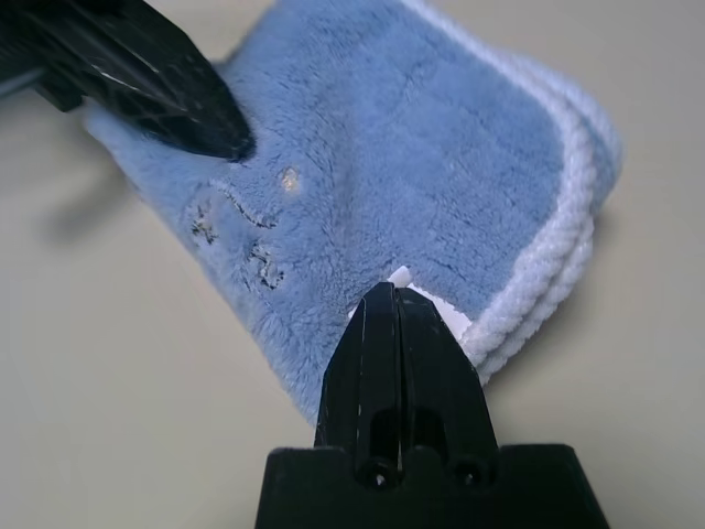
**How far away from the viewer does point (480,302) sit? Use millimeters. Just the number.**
127

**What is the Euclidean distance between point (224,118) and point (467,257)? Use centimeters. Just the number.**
10

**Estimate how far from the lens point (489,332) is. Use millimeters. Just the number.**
121

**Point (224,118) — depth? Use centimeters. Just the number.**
16

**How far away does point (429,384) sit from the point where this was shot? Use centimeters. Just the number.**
8

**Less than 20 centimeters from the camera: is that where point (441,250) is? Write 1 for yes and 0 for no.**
1

